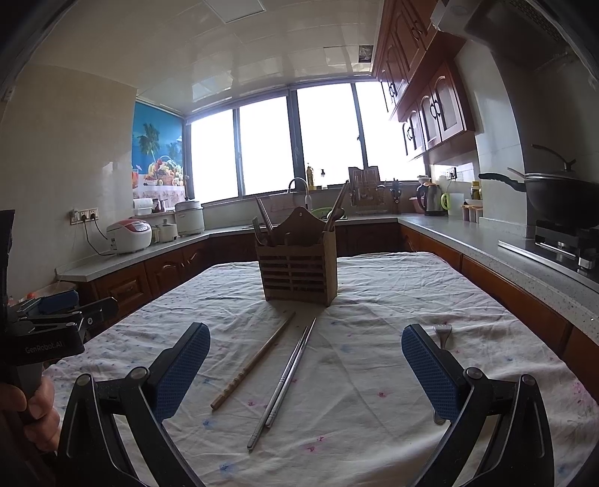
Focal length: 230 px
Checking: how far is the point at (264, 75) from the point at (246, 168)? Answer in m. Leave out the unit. 1.06
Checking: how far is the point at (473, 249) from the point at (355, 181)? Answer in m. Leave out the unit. 1.45
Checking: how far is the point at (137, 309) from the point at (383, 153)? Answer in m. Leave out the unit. 2.41
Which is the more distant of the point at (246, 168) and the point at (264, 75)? point at (246, 168)
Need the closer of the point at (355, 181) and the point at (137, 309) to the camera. point at (137, 309)
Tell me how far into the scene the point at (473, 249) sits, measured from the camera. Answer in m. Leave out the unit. 0.50
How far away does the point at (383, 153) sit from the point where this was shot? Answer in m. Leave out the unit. 2.06
